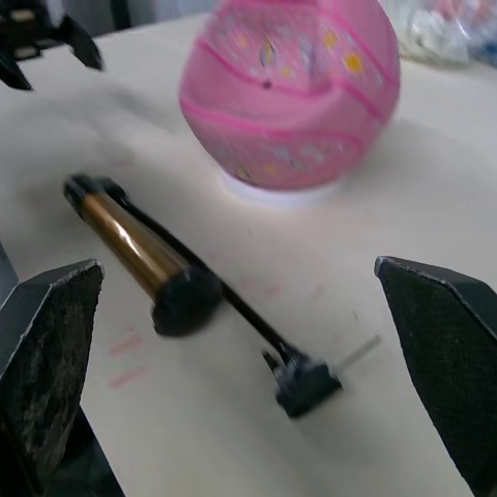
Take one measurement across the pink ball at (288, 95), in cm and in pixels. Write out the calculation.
True span ~ 16.1 cm
Edge pixels: (179, 95), (398, 95)
Span in pixels = 398 - 179 = 219 px
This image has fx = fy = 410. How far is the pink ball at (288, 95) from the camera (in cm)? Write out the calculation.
Distance from the camera = focal length * true span / span in pixels = 410 * 16.1 / 219 = 30.1 cm
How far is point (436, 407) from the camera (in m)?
0.08
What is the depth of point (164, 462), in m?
0.19
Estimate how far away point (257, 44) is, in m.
0.33
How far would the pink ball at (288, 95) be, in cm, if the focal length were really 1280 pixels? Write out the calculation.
Distance from the camera = focal length * true span / span in pixels = 1280 * 16.1 / 219 = 94.1 cm
